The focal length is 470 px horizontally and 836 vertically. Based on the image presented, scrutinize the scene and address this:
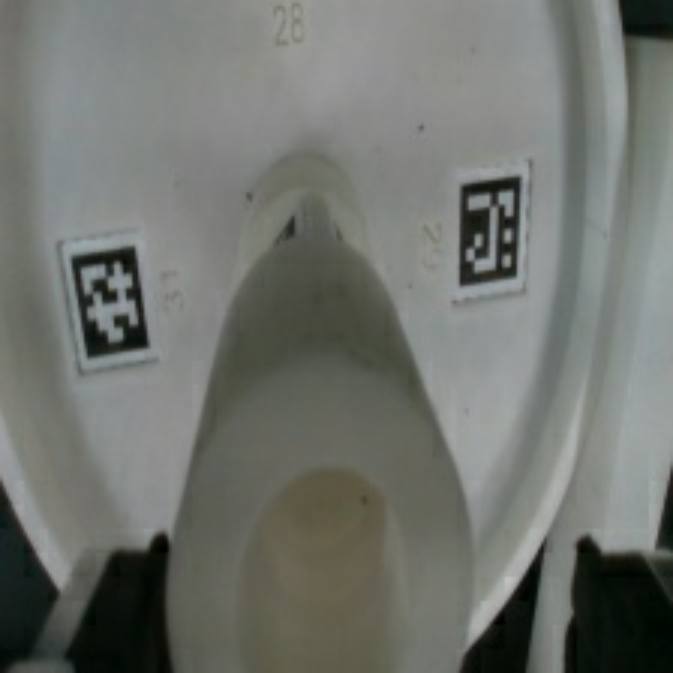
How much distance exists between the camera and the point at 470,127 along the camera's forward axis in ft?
0.49

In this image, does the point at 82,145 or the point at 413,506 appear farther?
the point at 82,145

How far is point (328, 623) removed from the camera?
0.08m

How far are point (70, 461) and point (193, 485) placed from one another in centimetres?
12.4

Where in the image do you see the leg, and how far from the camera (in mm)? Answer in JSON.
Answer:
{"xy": [331, 452], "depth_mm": 62}

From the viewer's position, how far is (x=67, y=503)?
161 mm

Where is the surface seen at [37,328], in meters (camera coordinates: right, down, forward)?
(-0.095, 0.000, 0.150)

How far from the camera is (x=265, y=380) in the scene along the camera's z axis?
0.06m

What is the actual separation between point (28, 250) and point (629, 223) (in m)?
0.18

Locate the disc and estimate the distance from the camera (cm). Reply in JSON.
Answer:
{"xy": [181, 151], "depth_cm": 14.4}

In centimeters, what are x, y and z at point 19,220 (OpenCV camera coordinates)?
(-9.6, -1.9, 14.2)

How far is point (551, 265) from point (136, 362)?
0.461 feet

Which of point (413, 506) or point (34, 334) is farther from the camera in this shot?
point (34, 334)

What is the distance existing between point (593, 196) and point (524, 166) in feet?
0.07

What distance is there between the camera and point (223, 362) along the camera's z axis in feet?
0.25

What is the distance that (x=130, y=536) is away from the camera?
0.17 meters

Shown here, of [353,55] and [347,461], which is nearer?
[347,461]

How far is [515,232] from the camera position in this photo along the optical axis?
15.9cm

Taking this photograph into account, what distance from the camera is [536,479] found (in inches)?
6.80
